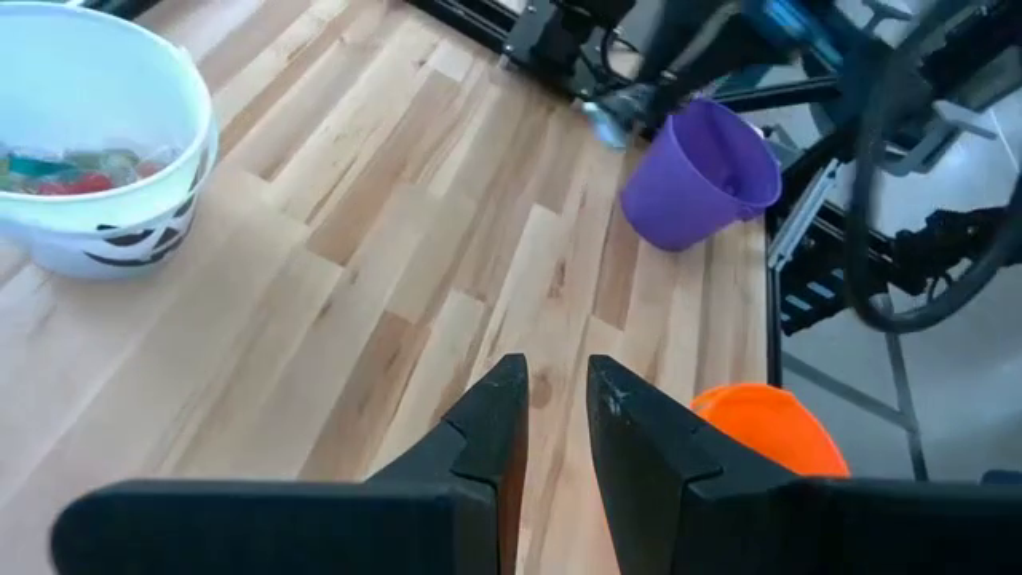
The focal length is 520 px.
Input: real length of the purple basket?
Output: approx. 6.9 inches
Input: Estimate how far from the lens the purple basket is.
Output: approx. 20.0 inches
Input: Hey, how wide's the purple basket?
Output: approx. 4.6 inches
